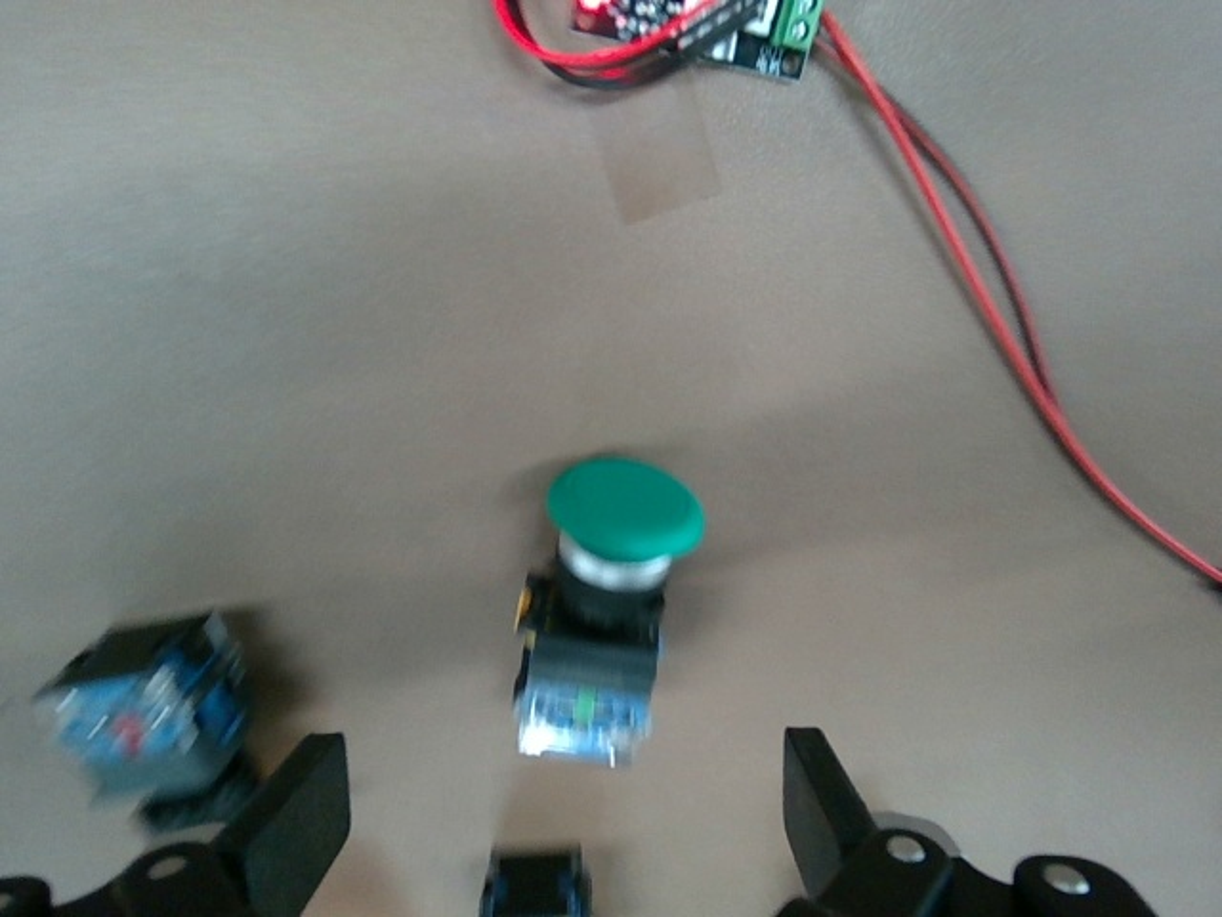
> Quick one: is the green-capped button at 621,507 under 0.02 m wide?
no
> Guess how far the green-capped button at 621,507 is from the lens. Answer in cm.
Around 18.1 cm.
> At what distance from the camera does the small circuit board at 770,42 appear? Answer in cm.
Estimated at 15.0 cm.
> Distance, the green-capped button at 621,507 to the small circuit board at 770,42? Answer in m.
Close to 0.106 m.
